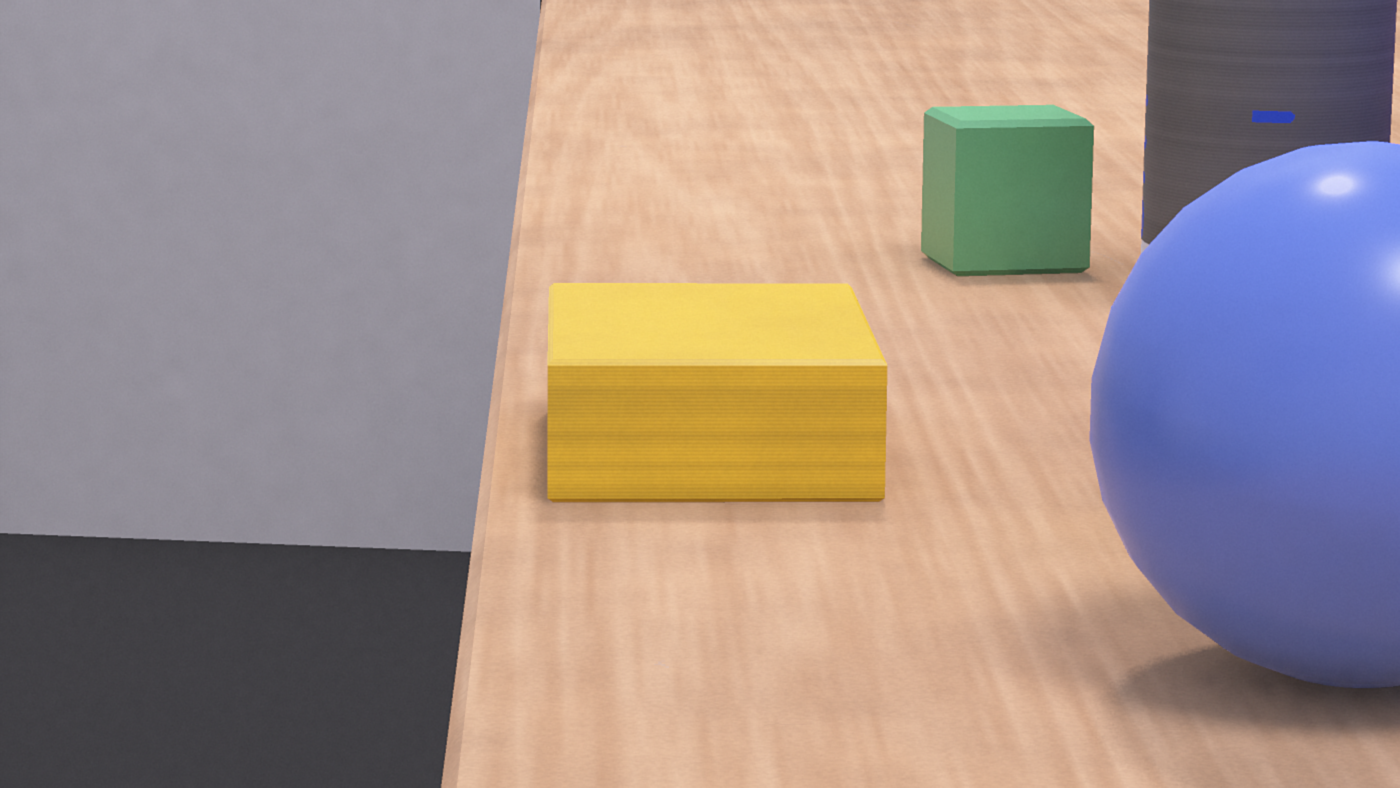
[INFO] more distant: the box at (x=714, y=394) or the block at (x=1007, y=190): the block
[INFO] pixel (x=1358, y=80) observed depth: 650 mm
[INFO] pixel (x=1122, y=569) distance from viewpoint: 491 mm
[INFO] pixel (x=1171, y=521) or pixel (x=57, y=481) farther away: pixel (x=57, y=481)
